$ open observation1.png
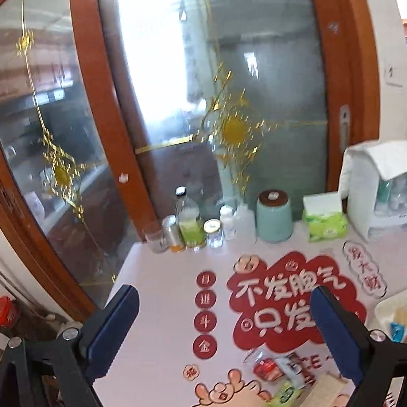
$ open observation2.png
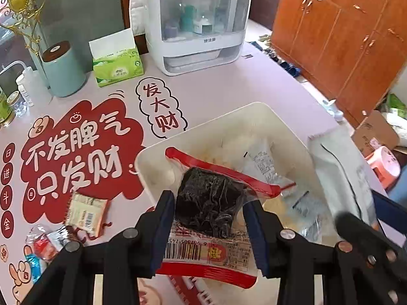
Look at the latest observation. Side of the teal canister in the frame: left.
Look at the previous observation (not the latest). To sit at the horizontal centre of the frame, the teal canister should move left.
